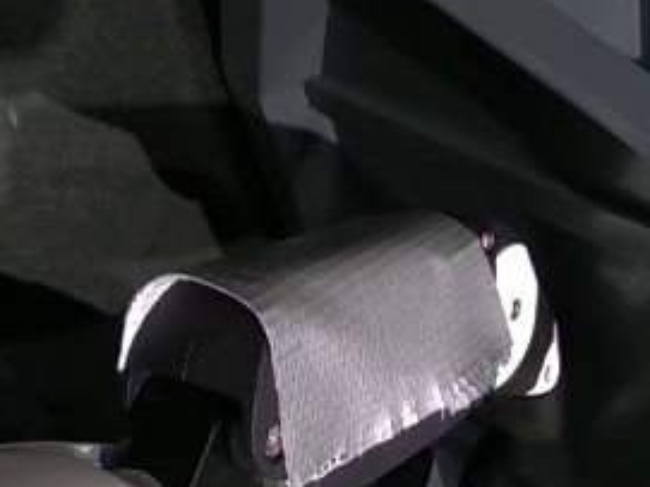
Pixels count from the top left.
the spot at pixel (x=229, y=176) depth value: 0.21 meters
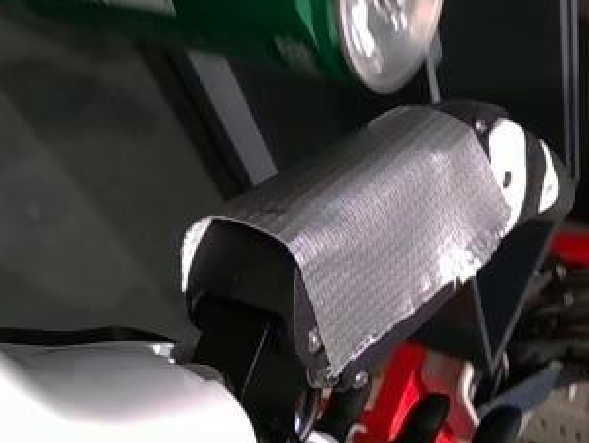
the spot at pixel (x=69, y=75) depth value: 0.27 meters
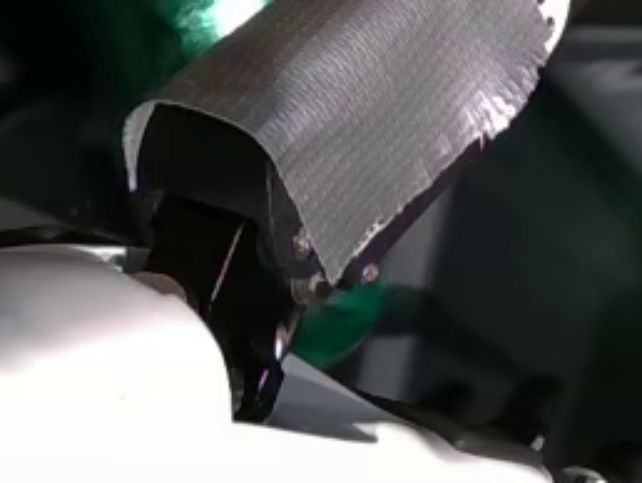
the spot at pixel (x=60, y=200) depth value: 0.23 meters
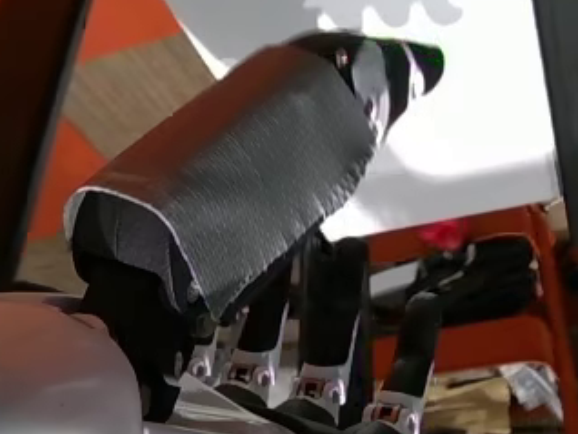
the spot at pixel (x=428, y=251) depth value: 1.31 meters
